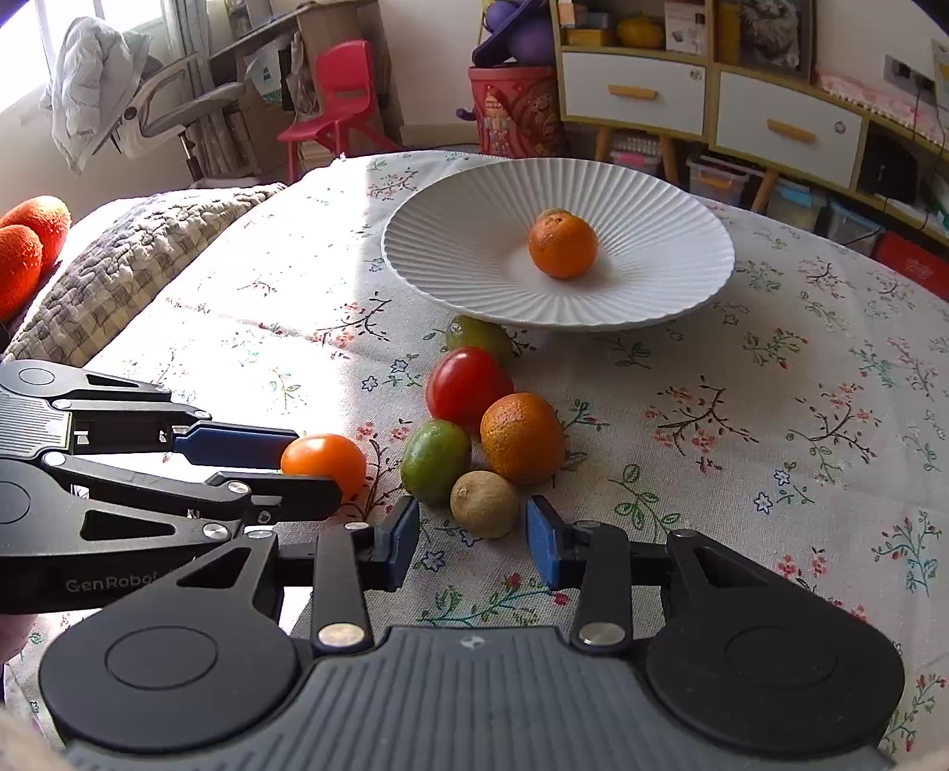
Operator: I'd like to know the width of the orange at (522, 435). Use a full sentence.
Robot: Side to side, the width of the orange at (522, 435) is about 31 mm.
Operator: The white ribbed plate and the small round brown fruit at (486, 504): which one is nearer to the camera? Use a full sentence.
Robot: In the depth comparison of the white ribbed plate and the small round brown fruit at (486, 504), the closer one is the small round brown fruit.
